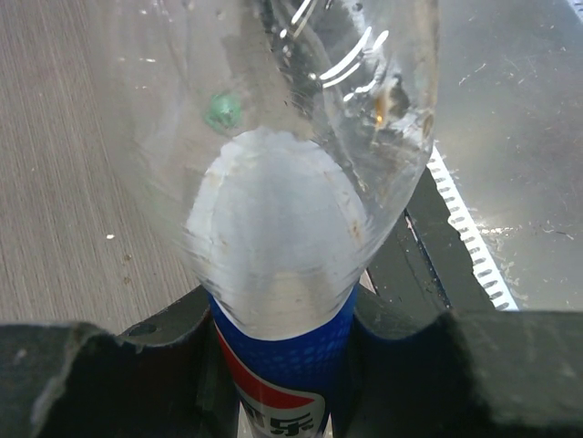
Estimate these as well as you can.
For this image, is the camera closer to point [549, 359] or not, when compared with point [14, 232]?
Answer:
yep
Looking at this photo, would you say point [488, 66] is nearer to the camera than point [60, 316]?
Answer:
nope
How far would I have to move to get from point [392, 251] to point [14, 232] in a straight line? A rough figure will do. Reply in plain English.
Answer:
Just about 301 mm.
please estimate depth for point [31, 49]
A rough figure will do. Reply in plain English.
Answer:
About 310 mm from the camera.
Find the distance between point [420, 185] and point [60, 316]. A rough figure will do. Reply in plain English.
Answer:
I'd say 322 mm.
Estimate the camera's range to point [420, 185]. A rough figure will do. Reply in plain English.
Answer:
I'd say 350 mm.
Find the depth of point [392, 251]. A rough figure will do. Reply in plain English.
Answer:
Somewhere near 322 mm.
